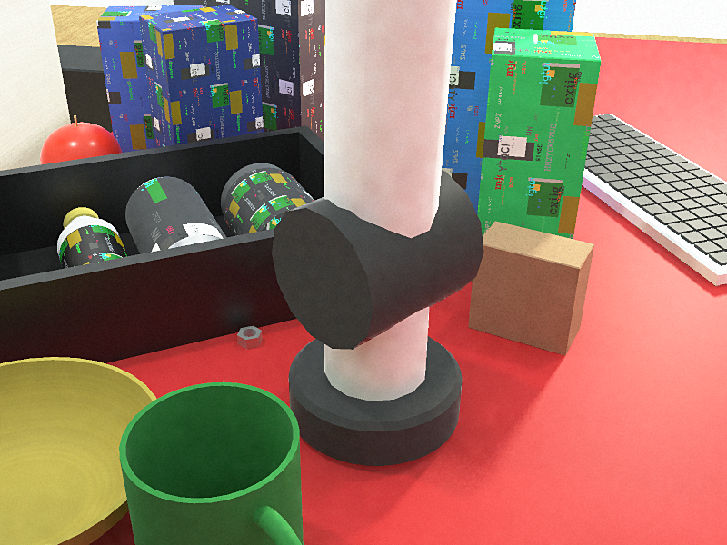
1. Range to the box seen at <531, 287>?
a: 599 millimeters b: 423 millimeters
a
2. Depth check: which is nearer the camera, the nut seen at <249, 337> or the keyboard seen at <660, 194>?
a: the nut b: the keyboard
a
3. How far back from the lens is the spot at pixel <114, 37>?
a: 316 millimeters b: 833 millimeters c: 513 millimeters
b
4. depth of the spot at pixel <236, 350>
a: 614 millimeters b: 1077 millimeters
a
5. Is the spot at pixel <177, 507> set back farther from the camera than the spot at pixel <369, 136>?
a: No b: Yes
a
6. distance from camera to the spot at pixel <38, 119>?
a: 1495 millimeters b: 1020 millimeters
a
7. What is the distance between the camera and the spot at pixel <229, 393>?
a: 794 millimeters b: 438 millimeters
b
